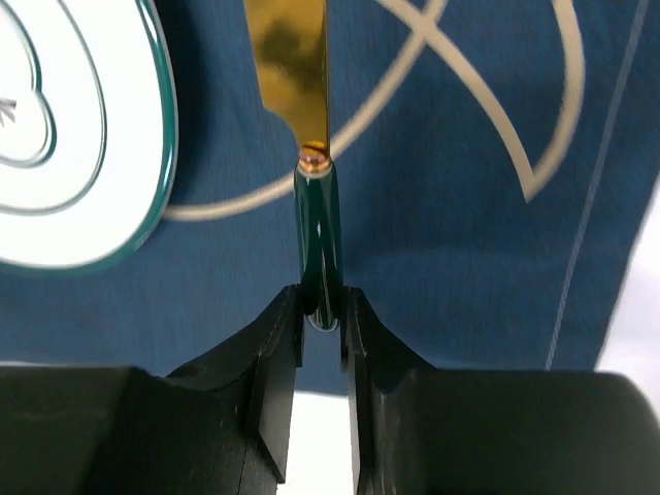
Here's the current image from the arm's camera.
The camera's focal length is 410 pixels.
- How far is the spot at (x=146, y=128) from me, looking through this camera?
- 14.1 cm
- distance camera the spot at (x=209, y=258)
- 17.6 cm
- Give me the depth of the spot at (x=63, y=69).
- 14.1 cm
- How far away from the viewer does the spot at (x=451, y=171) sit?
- 13.6 cm
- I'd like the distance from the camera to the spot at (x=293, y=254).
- 16.7 cm
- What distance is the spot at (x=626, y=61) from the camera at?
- 11.1 cm
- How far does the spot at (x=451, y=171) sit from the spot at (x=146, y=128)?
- 10.7 cm
